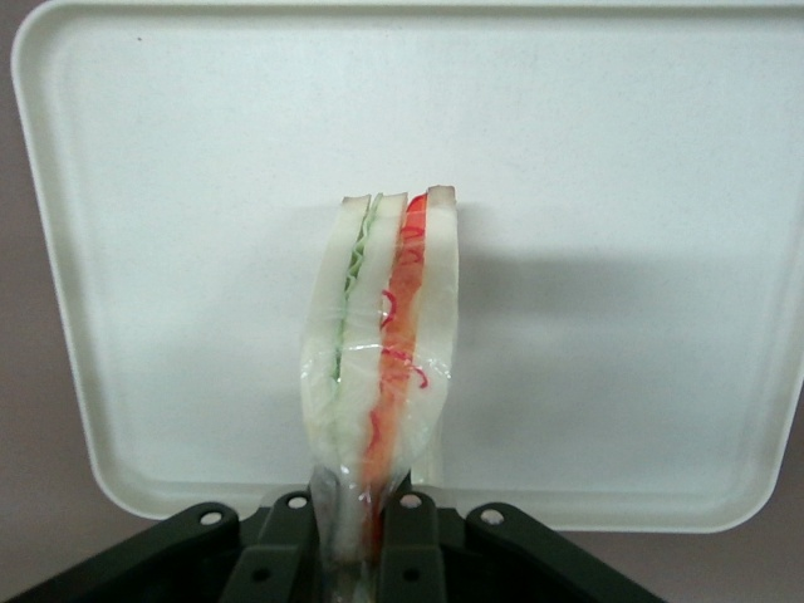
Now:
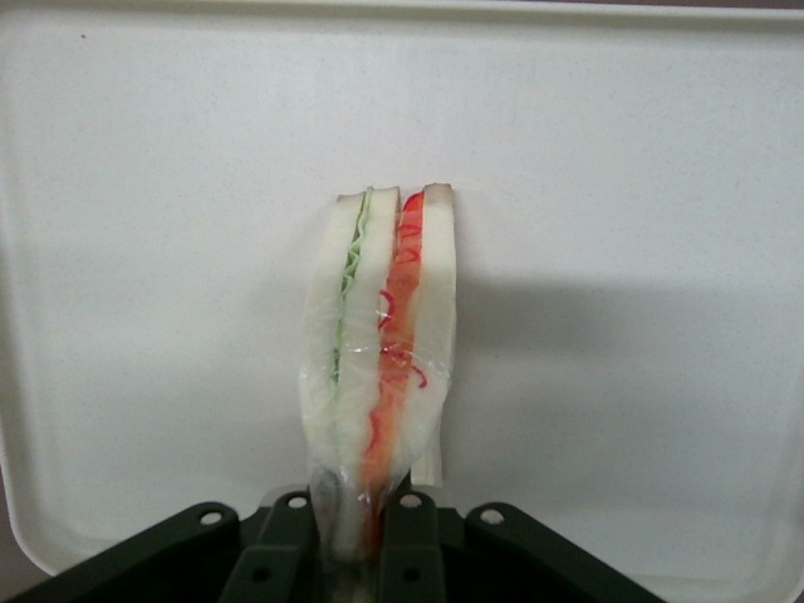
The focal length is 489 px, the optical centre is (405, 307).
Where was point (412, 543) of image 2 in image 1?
on the gripper
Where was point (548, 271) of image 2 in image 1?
[551, 233]
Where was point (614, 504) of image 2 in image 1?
[612, 433]
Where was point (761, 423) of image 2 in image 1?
[736, 358]
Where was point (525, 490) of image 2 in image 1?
[535, 424]
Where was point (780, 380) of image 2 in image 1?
[752, 320]
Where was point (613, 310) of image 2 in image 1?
[608, 265]
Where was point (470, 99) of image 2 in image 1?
[481, 84]
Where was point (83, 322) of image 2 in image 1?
[146, 292]
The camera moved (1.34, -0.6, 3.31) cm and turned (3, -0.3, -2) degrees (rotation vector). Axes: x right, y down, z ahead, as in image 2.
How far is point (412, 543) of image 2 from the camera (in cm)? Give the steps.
Match in image 1: it moves with the camera, so can't triangulate
Depth by eye: about 9.7 cm
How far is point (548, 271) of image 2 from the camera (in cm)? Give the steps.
Match in image 1: (551, 233)
Lens distortion: small
Corrected for the turn = (551, 233) rotated by (-3, 0.3, 2) degrees = (555, 264)
Shift in x = 555 - 548 = 7 px, too small to triangulate
Depth by eye: about 20.7 cm
